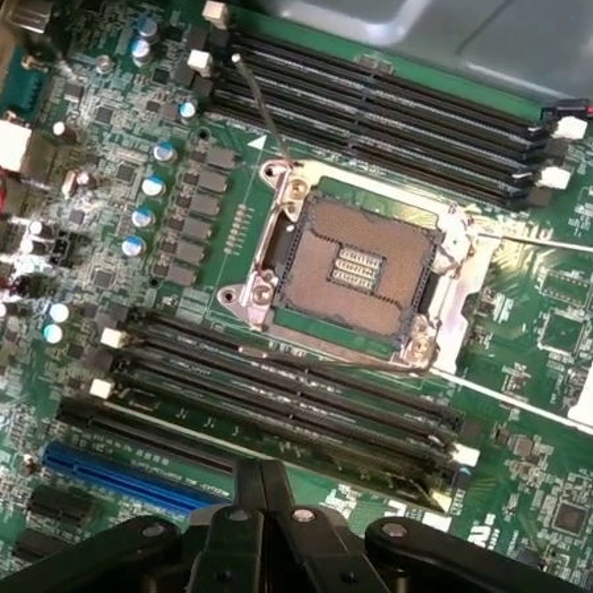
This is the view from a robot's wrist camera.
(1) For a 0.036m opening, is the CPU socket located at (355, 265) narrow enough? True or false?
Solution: false
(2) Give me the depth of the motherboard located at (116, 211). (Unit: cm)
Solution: The depth is 22.3cm.
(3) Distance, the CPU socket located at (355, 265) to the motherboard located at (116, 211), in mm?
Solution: Best guess: 104mm.
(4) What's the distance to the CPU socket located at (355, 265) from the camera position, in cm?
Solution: The camera is 22.0cm from the CPU socket located at (355, 265).
